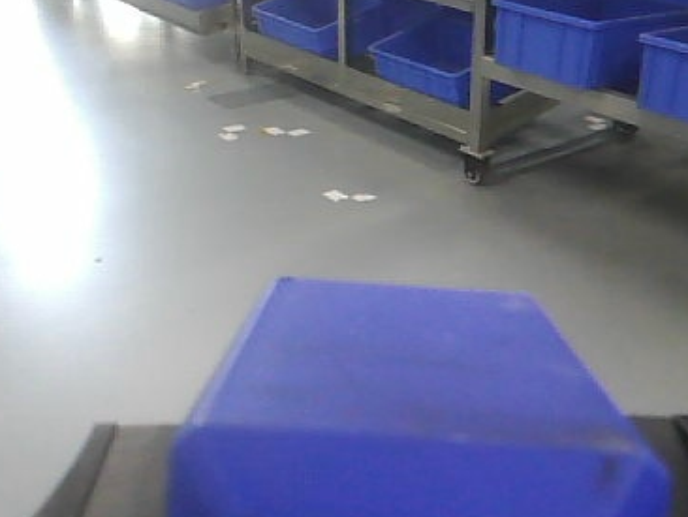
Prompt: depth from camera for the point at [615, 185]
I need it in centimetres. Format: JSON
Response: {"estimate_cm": 264}

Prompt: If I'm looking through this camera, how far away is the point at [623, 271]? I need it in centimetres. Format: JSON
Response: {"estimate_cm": 219}

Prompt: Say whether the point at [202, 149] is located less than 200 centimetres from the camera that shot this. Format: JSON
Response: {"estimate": false}

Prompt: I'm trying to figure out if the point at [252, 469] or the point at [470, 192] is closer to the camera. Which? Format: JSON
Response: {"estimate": "point at [252, 469]"}

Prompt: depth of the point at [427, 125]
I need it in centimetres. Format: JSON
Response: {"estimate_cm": 280}

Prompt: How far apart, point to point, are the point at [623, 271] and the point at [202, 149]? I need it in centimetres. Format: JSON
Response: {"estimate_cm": 139}

